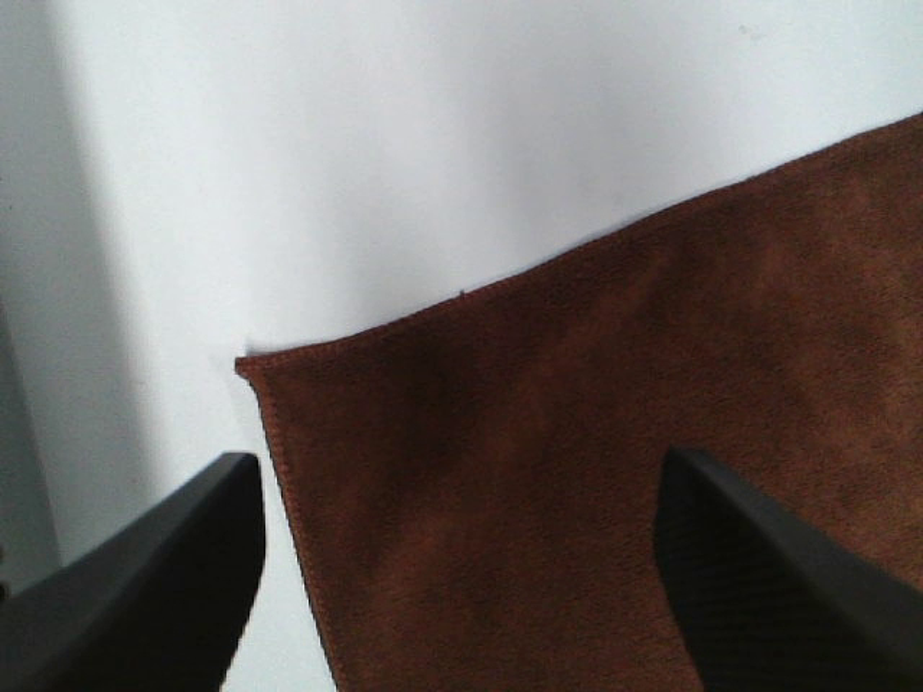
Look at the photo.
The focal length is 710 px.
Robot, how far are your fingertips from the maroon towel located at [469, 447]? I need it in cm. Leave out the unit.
10.4
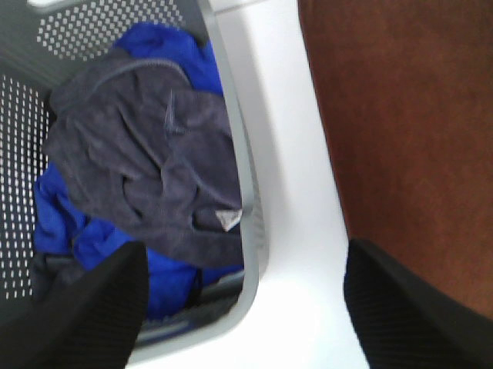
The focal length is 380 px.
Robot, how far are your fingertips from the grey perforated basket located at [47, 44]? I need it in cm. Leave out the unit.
44.8
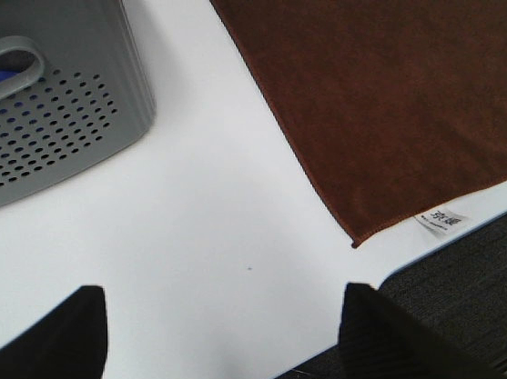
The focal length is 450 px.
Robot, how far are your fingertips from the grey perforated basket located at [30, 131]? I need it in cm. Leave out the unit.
24.5
